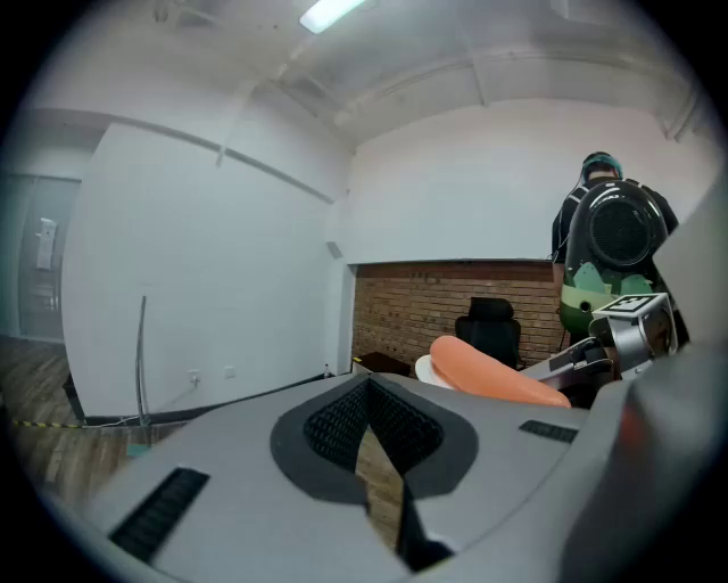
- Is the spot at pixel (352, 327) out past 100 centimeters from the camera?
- Yes.
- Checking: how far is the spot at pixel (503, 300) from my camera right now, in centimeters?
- Approx. 105.1 centimeters.
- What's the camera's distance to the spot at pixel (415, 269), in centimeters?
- Approx. 160.5 centimeters.
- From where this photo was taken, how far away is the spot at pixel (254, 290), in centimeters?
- Approx. 129.1 centimeters.
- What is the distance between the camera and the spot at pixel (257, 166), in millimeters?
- Approx. 1182 millimeters.
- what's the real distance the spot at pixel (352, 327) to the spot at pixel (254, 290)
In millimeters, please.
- Approx. 1147 millimeters.
